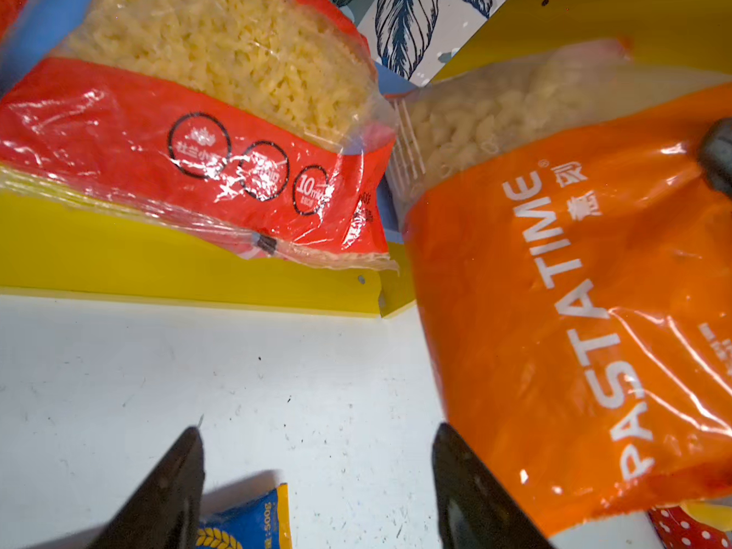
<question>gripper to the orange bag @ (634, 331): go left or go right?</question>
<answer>Right, as far as I can tell.</answer>
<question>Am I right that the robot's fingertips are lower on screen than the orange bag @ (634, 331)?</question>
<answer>Yes.</answer>
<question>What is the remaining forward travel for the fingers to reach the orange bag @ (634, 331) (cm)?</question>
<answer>The orange bag @ (634, 331): 4.9 centimeters.</answer>
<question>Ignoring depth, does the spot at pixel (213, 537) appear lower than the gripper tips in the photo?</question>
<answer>Yes.</answer>
